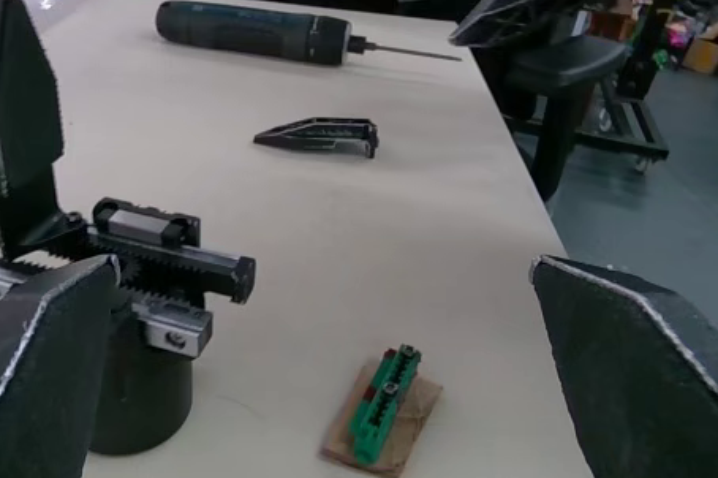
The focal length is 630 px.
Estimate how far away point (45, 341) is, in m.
0.072
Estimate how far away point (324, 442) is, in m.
0.224
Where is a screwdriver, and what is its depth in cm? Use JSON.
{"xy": [315, 40], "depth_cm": 51.9}
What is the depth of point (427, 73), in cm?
54.6
